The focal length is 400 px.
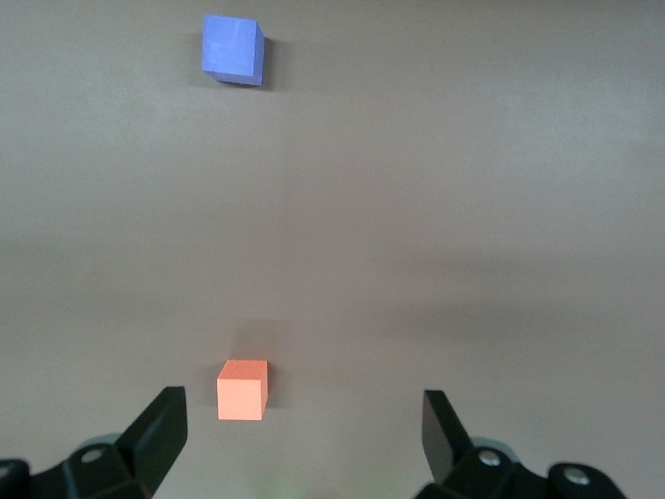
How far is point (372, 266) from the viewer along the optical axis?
1.891 ft

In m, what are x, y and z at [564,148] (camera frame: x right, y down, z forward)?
(0.314, -0.141, 0.546)

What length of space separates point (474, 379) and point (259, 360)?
331mm

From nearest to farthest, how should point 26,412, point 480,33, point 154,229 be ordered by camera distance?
point 480,33
point 154,229
point 26,412

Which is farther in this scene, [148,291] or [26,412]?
[26,412]

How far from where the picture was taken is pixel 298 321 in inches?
23.35

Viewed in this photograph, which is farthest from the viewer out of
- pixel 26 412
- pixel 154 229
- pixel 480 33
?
pixel 26 412

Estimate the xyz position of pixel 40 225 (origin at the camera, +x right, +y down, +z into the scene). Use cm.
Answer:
(-41.2, -3.6, 55.6)

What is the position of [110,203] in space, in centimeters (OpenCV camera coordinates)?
(-31.0, -6.6, 55.2)

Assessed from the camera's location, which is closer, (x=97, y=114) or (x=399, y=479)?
(x=97, y=114)

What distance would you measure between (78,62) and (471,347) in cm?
66.9

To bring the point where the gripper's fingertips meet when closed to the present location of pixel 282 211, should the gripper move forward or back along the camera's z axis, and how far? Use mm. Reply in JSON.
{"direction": "forward", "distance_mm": 394}

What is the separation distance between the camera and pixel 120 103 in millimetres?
524

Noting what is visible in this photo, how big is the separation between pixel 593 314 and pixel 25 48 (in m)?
0.863

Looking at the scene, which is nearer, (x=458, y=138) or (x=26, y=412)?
(x=458, y=138)

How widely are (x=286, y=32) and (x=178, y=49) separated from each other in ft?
0.461

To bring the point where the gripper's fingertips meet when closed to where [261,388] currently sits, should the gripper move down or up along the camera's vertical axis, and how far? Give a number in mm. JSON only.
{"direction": "down", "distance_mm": 131}

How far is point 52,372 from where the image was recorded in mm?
604

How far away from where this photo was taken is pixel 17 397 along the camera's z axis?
612 millimetres

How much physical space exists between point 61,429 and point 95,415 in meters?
0.060

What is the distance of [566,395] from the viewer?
0.627 metres

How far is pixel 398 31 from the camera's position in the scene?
512mm

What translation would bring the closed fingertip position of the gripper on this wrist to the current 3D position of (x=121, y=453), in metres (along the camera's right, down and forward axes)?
(-0.050, -0.002, -0.051)

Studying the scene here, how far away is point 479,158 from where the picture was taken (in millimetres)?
547

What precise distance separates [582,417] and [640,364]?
121 mm

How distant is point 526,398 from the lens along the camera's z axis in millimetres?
627

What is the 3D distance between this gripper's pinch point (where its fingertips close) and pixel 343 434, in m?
0.526
